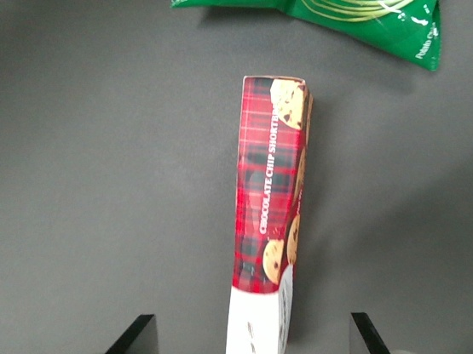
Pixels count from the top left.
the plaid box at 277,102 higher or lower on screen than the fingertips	Higher.
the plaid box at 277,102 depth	208 millimetres.
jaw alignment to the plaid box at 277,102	Right by 14 millimetres; up by 110 millimetres.
